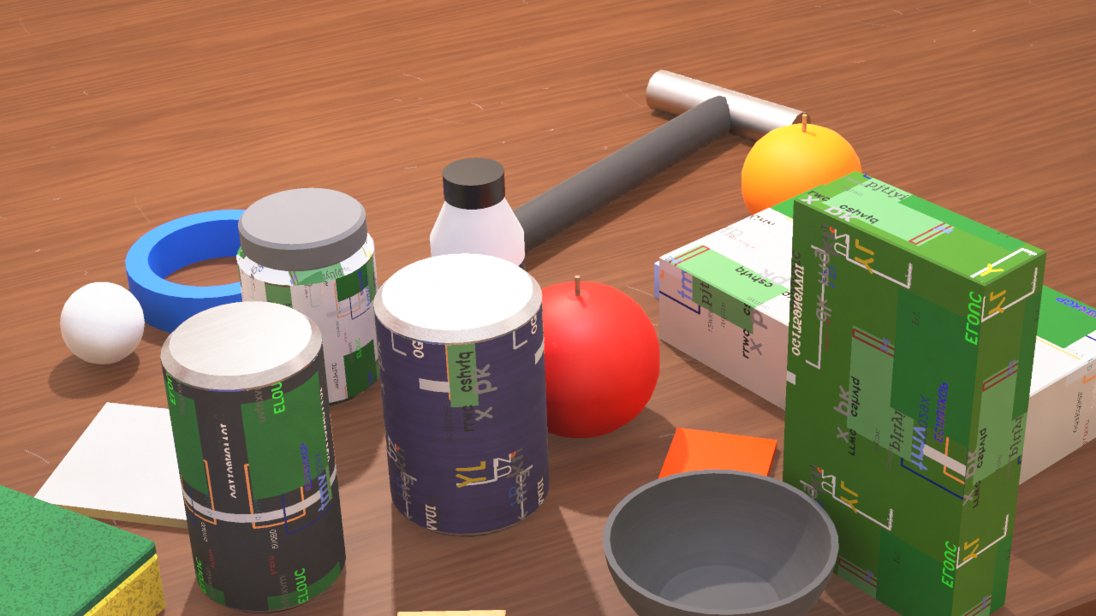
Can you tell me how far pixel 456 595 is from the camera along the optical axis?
0.816 meters

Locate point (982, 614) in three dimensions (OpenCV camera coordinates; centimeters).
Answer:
(18.2, 12.9, 78.8)

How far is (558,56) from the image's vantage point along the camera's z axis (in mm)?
1318

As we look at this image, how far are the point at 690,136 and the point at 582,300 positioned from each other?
29.7 centimetres

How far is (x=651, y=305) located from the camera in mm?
1021

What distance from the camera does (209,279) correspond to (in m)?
1.061

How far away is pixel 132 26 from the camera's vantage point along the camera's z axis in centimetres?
139.1

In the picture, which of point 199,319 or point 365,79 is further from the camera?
point 365,79

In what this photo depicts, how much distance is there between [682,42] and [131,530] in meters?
0.621

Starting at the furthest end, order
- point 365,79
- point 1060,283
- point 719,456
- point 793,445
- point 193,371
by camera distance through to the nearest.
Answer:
point 365,79 > point 1060,283 > point 719,456 > point 793,445 > point 193,371

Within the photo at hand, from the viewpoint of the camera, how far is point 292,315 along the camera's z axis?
0.786m

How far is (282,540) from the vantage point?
78.7cm

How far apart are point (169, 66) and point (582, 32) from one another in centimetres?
29.4

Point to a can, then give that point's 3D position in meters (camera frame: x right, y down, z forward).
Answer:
(463, 393), at (-0.036, 0.037, 0.806)

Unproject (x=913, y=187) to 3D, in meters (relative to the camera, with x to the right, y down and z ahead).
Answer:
(0.219, -0.072, 1.130)

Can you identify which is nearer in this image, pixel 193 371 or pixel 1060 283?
pixel 193 371

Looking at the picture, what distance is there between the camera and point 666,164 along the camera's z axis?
1144mm

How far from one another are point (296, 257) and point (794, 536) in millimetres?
272
